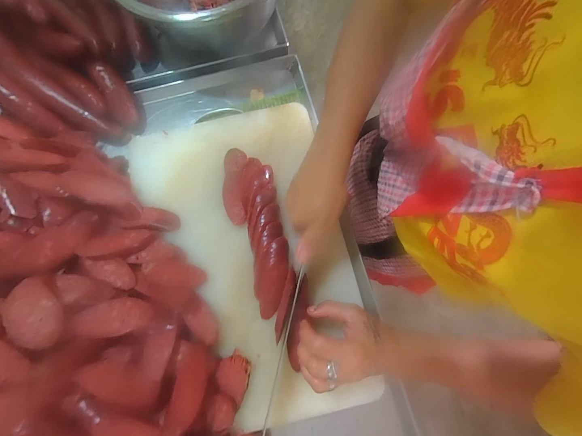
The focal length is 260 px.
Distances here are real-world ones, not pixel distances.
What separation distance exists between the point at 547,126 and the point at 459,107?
5.9 cm

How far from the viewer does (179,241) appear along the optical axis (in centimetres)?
37.4

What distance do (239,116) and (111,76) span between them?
0.20 metres

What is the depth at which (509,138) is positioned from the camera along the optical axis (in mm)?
168

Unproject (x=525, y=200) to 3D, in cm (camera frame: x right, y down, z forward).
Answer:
(14.7, -1.1, 16.2)

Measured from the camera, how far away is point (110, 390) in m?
0.27

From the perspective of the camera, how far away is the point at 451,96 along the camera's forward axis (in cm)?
19.4

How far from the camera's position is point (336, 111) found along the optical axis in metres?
0.27

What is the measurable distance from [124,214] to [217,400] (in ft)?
0.91

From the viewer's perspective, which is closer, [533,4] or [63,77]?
[533,4]

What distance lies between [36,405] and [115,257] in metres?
0.16

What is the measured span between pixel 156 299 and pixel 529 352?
0.43 metres

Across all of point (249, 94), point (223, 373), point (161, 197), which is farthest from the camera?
point (249, 94)

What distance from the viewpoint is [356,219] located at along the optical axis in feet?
1.56

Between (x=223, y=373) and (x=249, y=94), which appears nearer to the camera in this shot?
(x=223, y=373)

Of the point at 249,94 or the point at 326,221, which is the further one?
the point at 249,94

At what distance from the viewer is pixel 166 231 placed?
1.234 feet

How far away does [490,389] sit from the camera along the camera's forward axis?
27.2 centimetres

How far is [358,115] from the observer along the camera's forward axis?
0.873 feet

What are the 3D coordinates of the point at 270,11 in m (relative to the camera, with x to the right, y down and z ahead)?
(-0.035, -0.357, 0.449)

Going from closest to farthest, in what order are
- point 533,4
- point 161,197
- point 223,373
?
point 533,4, point 223,373, point 161,197

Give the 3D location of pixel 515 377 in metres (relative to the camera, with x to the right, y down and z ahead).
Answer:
(0.232, 0.165, 0.268)

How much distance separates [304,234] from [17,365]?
12.07 inches
